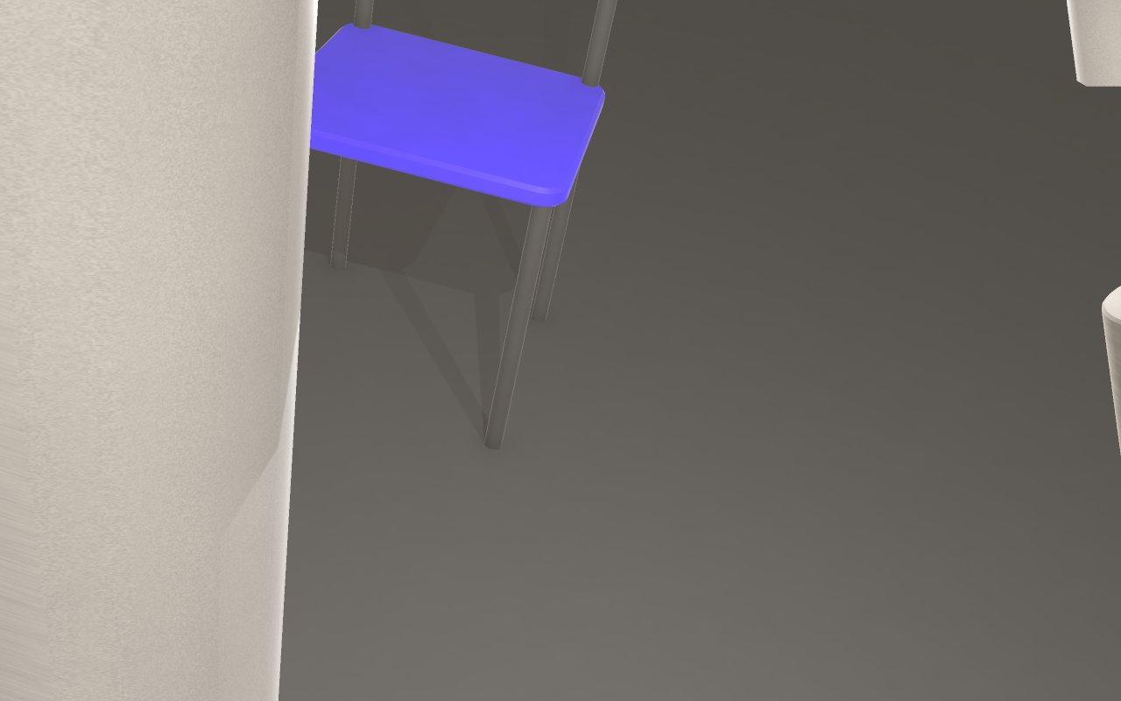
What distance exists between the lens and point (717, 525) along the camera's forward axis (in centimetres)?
183.3

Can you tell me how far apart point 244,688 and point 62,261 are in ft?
0.405

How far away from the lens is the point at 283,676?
4.786 feet

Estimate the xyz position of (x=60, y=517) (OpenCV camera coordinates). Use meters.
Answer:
(-0.087, 0.029, 0.211)

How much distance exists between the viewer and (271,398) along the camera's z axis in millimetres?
227

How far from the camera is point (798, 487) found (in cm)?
194.4

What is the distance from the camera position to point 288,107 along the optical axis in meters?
0.194

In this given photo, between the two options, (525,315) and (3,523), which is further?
(525,315)

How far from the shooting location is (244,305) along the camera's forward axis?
8.11 inches

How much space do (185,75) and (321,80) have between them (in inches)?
64.93

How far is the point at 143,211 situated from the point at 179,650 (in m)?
0.102

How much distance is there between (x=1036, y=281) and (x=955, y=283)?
22.4cm

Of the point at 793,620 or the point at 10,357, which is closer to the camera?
the point at 10,357

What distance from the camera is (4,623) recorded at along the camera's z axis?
9.01 inches

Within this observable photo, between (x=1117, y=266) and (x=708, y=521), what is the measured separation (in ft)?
5.096

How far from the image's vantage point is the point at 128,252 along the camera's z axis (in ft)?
0.603

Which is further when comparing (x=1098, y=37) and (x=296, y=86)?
(x=1098, y=37)

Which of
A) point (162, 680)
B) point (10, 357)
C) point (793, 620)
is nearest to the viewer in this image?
point (10, 357)

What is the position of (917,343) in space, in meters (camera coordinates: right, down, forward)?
(0.703, -0.013, 2.383)

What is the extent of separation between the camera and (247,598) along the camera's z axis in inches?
9.91

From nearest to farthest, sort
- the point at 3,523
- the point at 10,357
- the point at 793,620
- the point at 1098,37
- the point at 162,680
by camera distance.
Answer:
the point at 10,357 < the point at 3,523 < the point at 162,680 < the point at 1098,37 < the point at 793,620

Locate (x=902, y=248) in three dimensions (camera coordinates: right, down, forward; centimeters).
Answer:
(76.6, -22.9, 271.1)

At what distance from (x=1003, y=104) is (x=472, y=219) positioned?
6.430 feet
